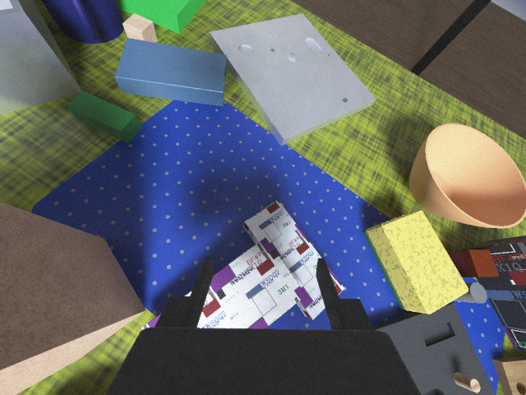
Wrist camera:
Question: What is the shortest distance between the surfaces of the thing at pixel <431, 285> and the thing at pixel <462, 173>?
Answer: 0.7 in

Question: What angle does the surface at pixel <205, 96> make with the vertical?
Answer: 0°

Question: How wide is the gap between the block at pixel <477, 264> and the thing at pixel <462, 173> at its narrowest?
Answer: 1.1 in

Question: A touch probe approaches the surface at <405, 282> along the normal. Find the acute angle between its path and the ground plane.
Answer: 0°

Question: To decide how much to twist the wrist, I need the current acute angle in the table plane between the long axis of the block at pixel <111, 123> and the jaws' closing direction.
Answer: 21°

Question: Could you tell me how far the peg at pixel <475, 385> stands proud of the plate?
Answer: 0.6 in

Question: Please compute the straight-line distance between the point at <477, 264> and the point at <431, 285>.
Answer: 3.2 in

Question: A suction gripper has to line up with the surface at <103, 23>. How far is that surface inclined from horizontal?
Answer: 89°

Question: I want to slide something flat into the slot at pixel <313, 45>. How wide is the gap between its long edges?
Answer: 0.7 in

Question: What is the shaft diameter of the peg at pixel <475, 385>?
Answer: 0.4 in

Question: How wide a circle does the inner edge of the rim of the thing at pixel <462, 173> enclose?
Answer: 5.3 in

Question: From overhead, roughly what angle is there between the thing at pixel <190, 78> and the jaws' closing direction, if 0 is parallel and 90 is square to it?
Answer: 1°

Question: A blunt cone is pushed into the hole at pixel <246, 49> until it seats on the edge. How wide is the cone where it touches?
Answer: 0.9 in

